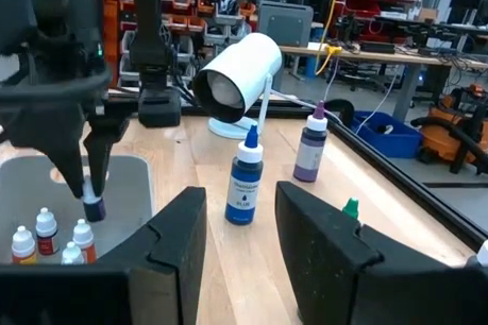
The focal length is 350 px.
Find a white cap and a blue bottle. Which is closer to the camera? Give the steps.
White cap: pixel (22, 239), depth ~ 28.8 cm
Blue bottle: pixel (247, 161), depth ~ 35.6 cm
Compare the depths: 28.8 < 35.6
Closer: white cap
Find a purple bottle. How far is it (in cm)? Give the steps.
Pixel: (314, 137)
Edges: (302, 181), (322, 101)
Span in the image = sqrt((322 - 302)**2 + (181 - 101)**2) = 82 px
True span ~ 11.3 cm
Distance from the camera = focal length * true span / span in the image = 350 * 11.3 / 82 = 48.2 cm
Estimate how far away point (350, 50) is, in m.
2.23
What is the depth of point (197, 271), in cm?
8.0
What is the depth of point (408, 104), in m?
2.74
